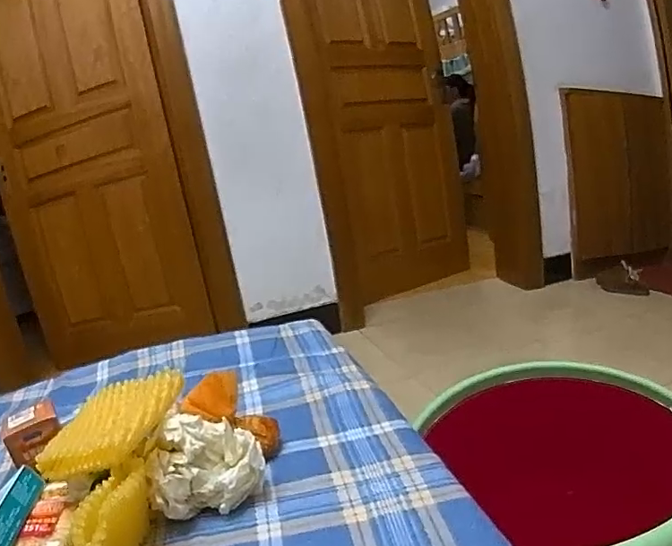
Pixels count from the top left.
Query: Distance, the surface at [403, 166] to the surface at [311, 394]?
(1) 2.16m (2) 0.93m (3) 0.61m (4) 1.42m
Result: 1
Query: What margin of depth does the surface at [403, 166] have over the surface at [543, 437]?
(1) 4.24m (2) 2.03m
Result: 2
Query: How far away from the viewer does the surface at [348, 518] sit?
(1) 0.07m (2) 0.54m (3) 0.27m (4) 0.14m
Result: 3
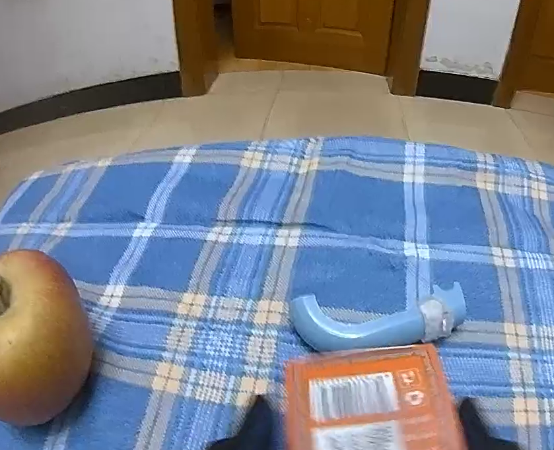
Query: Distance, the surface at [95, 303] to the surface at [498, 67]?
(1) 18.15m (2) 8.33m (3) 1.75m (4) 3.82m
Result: 3
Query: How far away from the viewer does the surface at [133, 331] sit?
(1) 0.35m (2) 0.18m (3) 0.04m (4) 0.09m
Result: 2
